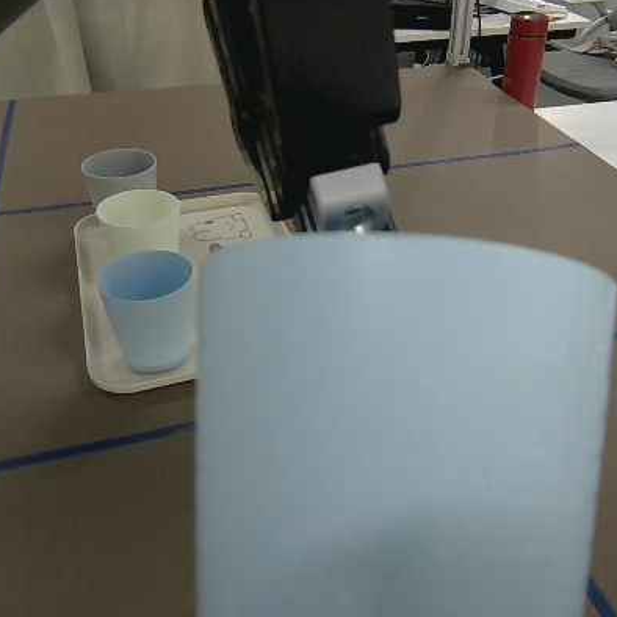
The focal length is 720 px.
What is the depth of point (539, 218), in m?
0.873
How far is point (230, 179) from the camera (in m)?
0.938
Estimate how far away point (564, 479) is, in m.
0.123
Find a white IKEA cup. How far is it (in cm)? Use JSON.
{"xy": [140, 218], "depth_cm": 71.3}
